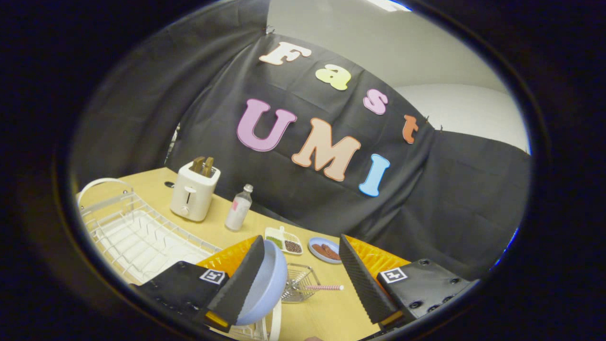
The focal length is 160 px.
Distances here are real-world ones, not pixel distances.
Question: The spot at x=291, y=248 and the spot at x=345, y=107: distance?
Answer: Approximately 102.6 cm

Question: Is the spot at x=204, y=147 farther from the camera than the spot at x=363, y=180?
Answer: No

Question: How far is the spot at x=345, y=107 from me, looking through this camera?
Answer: Approximately 98.9 cm

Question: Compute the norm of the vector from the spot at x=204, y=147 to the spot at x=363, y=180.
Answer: Approximately 107.6 cm

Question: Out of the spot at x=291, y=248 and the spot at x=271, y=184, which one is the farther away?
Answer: The spot at x=271, y=184

